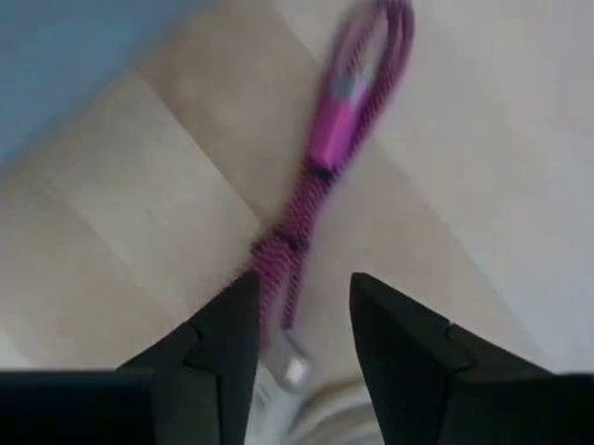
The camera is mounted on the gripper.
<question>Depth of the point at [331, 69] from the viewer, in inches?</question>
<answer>5.3</answer>
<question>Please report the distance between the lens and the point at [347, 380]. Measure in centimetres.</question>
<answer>14.3</answer>
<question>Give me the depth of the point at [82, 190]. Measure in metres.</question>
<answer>0.130</answer>
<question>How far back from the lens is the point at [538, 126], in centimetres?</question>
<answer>14.1</answer>
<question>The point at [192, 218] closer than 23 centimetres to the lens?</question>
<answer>Yep</answer>
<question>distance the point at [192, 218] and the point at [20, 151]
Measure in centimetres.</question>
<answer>6.0</answer>
